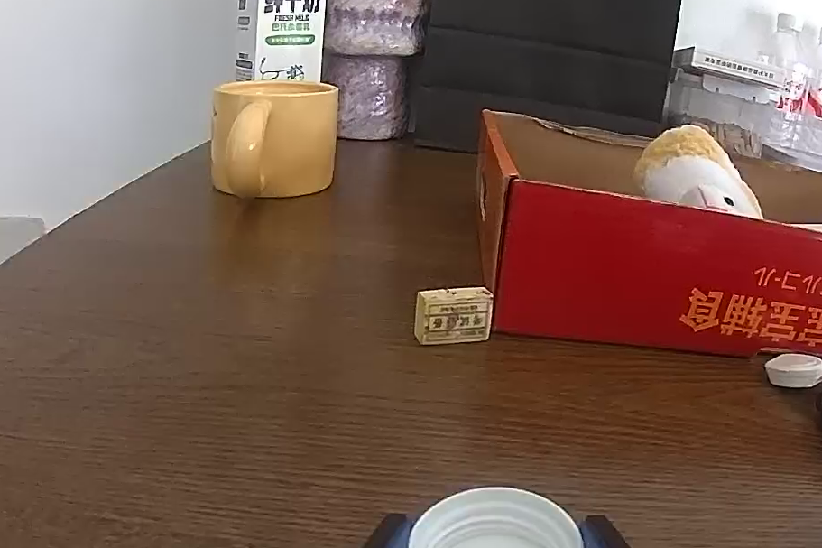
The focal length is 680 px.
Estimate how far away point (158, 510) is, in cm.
17.9
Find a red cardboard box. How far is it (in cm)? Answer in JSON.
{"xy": [580, 257], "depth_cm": 28.6}
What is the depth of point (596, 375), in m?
0.285
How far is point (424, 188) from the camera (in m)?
0.528
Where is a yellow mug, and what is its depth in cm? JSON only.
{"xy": [274, 131], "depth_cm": 42.9}
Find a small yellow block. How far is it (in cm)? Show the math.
Position in the image: (449, 314)
Opposite edges: (415, 318), (491, 313)
Apparent size = √((491 - 415)² + (318 - 313)²) = 76 px
True size ≈ 3.3 cm
Distance = focal length × true size / apparent size = 680 × 3.3 / 76 = 29.5 cm
